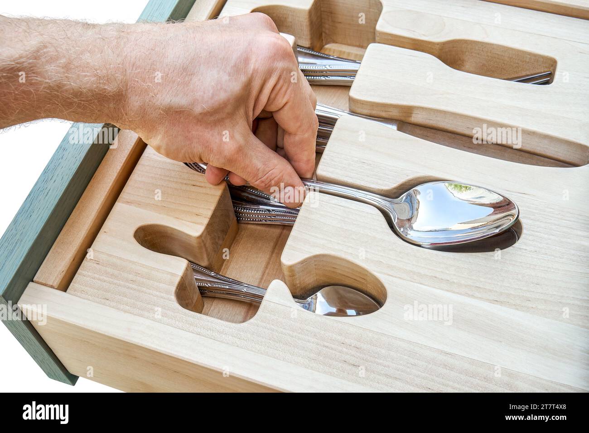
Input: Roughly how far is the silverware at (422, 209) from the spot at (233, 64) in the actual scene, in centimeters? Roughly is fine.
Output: 14 cm
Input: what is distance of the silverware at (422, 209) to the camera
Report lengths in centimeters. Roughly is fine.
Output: 51 cm
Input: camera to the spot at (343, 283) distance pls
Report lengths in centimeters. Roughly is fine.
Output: 51 cm
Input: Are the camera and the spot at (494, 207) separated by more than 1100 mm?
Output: nope
